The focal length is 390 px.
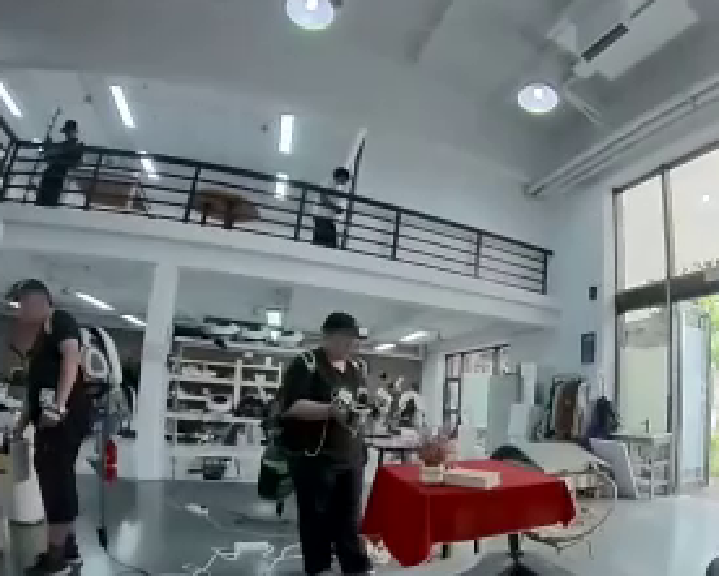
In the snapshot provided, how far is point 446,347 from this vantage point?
6.554m

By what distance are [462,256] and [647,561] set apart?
173.99 inches

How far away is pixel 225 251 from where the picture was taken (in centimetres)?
479.3

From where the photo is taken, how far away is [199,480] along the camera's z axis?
4258 mm

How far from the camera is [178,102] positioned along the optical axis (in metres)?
5.267

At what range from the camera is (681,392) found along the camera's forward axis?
3.286 metres

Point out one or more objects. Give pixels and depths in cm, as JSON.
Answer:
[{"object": "red-clothed table", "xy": [467, 504], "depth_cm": 133.9}]

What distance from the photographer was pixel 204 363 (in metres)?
4.711

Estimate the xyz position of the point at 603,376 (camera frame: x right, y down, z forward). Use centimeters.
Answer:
(302.0, 107.9, 420.0)

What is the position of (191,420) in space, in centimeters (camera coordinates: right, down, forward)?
(-203.2, 146.4, 461.4)

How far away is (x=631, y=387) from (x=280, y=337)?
14.408 ft

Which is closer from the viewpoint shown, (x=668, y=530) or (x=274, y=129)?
(x=668, y=530)

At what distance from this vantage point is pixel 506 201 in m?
5.851

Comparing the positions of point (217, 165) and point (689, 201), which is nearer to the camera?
point (689, 201)

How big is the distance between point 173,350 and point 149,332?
352 mm

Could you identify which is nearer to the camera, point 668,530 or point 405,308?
point 668,530

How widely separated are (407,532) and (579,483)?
280.5 centimetres

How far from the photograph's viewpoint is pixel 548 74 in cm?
470.7
